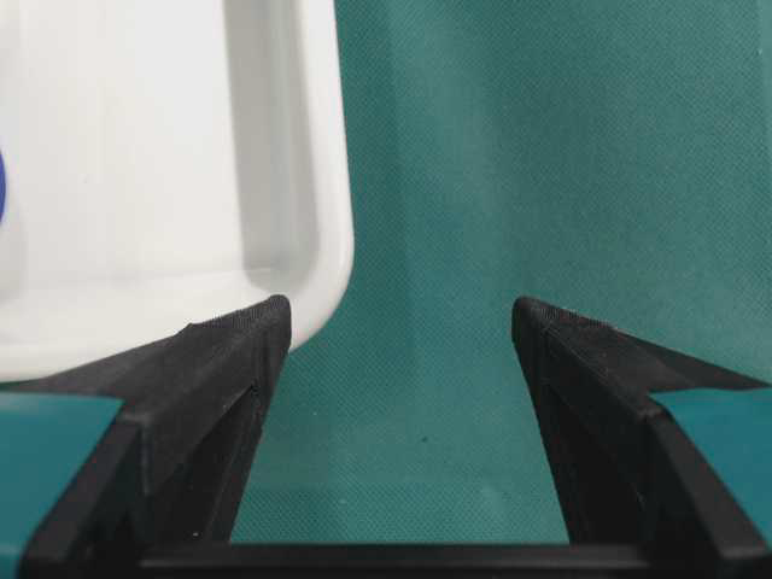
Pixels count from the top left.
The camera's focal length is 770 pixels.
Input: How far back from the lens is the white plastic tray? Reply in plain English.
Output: 9.8 in or so.
